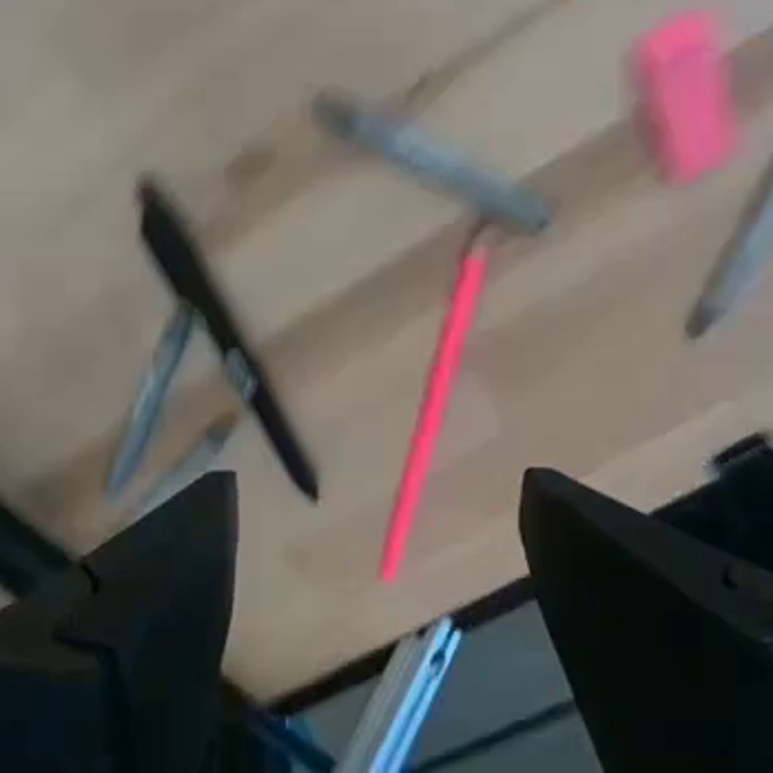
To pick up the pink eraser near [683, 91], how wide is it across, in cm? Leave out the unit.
2.9

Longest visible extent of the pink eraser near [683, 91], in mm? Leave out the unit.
52

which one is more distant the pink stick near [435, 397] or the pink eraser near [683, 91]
pink stick

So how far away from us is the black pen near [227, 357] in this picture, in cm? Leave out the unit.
25.7

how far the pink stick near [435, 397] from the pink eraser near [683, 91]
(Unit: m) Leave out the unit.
0.132

